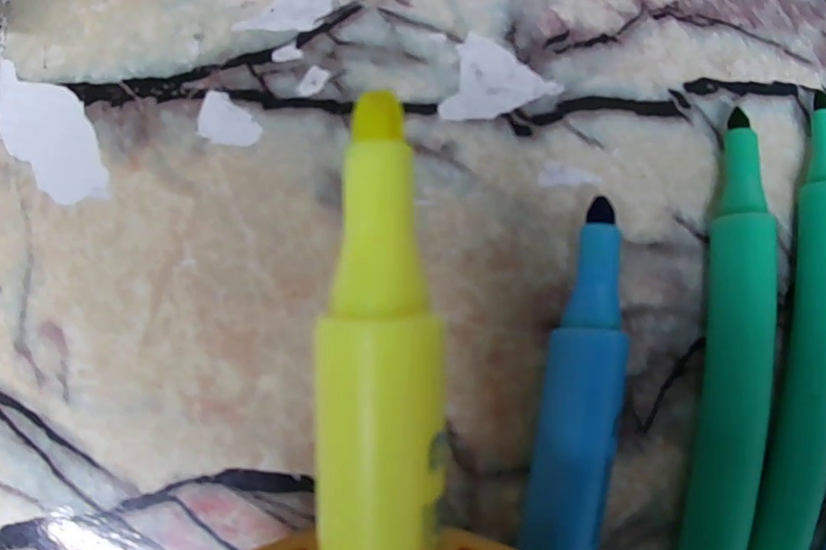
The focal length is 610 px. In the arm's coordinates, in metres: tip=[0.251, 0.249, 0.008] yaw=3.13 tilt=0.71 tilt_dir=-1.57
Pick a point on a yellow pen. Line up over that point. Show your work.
Yellow pen: pixel (380, 349)
Where the gripper would land: (399, 506)
Offset right in the image ≈ -0.002 m
Offset up in the image ≈ 0.027 m
Image right, in the arm's axes = (cos(yaw), sin(yaw)) = (cos(3.13), sin(3.13)) = (-1.000, 0.012)
Image up, in the arm's axes = (-sin(yaw), cos(yaw)) = (-0.012, -1.000)
Move = offset right × image right + offset up × image up = -0.002 × (-1.000, 0.012) + 0.027 × (-0.012, -1.000) = (0.002, -0.027) m
Goal = tip + move = (0.251, 0.249) + (0.002, -0.027) = (0.253, 0.222) m
Distance to move = √(0.002² + (-0.027)²) = 0.027 m
Lined up before moving (within 0.02 m)? 0.027 ≥ 0.02, so no
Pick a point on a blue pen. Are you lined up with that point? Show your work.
Blue pen: pixel (579, 386)
Where the gripper would land: (399, 506)
Offset right in the image ≈ 0.031 m
Offset up in the image ≈ 0.019 m
Image right, in the arm's axes = (cos(yaw), sin(yaw)) = (cos(3.13), sin(3.13)) = (-1.000, 0.012)
Image up, in the arm's axes = (-sin(yaw), cos(yaw)) = (-0.012, -1.000)
Move = offset right × image right + offset up × image up = 0.031 × (-1.000, 0.012) + 0.019 × (-0.012, -1.000) = (-0.031, -0.019) m
Goal = tip + move = (0.251, 0.249) + (-0.031, -0.019) = (0.220, 0.230) m
Distance to move = √((-0.031)² + (-0.019)²) = 0.036 m
Lined up (within 0.02 m)? 0.036 ≥ 0.02, so no
